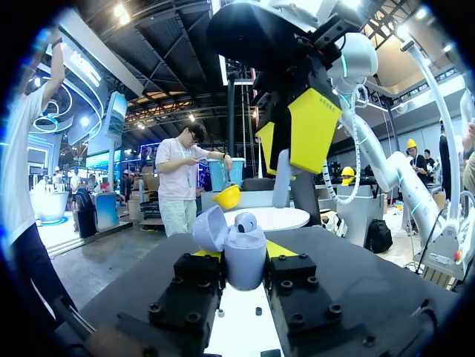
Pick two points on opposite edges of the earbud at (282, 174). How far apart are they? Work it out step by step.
True size ≈ 3.1 cm
Edges: (279, 207), (286, 149)
Size in the image = √((286 − 279)² + (207 − 149)²) = 58 px
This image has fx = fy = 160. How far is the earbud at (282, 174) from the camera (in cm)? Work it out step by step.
Distance from the camera = focal length × true size ÷ size in the image = 160 × 3.1 ÷ 58 = 8.6 cm
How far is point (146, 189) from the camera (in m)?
3.24
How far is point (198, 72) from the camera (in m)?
3.73
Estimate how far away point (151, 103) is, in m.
4.81
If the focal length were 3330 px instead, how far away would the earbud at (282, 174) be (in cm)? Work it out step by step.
Distance from the camera = focal length × true size ÷ size in the image = 3330 × 3.1 ÷ 58 = 178.0 cm
